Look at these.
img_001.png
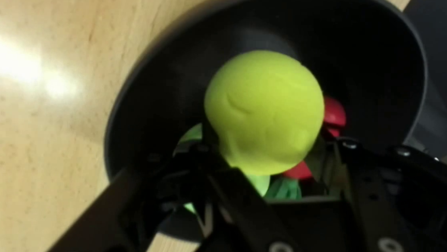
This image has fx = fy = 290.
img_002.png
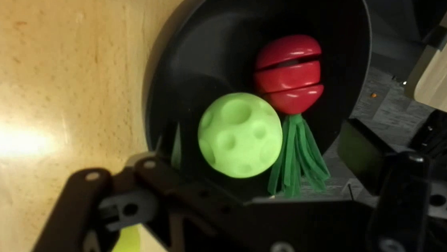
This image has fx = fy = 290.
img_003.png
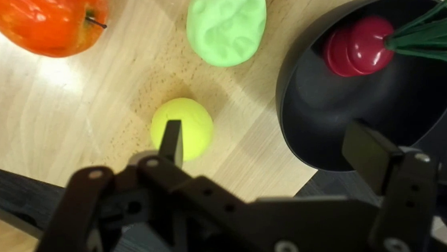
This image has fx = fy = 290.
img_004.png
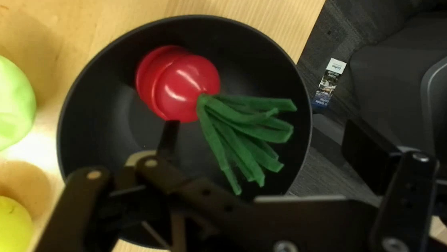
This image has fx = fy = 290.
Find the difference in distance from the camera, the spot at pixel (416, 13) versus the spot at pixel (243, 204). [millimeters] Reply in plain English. The spot at pixel (416, 13) is 1232 millimeters farther back.
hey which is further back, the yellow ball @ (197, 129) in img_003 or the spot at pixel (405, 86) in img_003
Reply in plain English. The spot at pixel (405, 86) in img_003 is further.
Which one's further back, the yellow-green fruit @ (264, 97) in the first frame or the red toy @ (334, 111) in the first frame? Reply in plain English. The red toy is further.
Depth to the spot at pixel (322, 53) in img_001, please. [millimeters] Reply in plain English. 187 millimeters from the camera.
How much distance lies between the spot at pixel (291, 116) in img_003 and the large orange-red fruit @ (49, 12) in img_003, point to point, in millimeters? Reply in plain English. I get 226 millimeters.
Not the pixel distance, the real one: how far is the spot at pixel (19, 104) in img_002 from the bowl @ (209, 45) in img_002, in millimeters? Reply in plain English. approx 132 millimeters
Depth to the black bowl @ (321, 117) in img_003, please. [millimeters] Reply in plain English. I'd say 335 millimeters.
